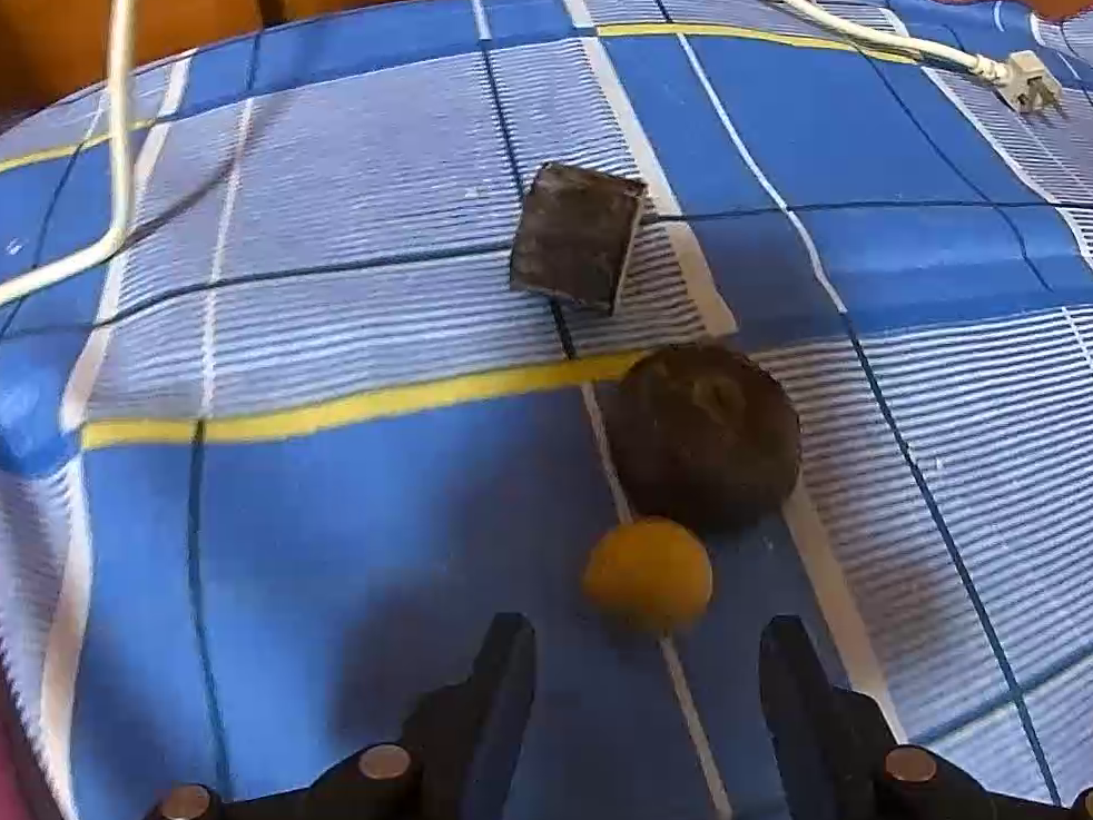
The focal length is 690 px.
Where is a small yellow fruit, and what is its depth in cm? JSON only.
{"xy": [648, 573], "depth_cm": 12.6}
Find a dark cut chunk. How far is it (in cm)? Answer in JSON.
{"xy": [578, 237], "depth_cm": 15.2}
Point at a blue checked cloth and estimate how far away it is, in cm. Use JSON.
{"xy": [386, 534], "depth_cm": 13.9}
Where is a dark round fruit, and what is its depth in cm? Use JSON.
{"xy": [709, 434], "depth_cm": 14.0}
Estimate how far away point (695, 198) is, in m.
0.202
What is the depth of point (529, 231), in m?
0.152
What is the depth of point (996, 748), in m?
0.135
